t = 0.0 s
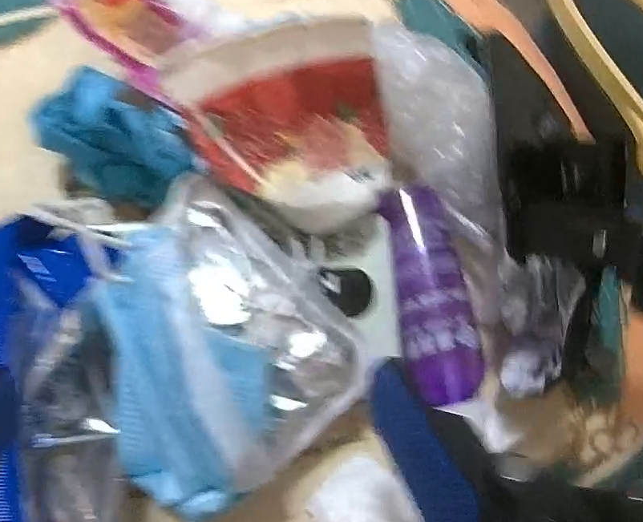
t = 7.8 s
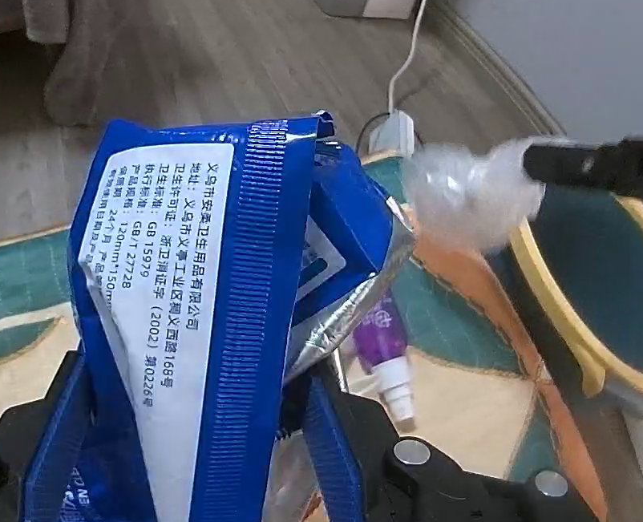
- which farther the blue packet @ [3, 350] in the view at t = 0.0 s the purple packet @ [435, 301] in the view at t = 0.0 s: The purple packet
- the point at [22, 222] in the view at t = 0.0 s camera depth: 13.2 cm
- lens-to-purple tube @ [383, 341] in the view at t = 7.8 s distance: 29.8 cm
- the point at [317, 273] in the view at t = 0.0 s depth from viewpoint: 18.9 cm
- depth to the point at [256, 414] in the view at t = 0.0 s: 14.1 cm
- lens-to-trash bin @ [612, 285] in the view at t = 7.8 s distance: 50.3 cm
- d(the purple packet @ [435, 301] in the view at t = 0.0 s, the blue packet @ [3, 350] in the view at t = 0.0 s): 15.5 cm
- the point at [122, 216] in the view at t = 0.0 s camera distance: 20.1 cm
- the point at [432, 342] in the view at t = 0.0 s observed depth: 18.8 cm
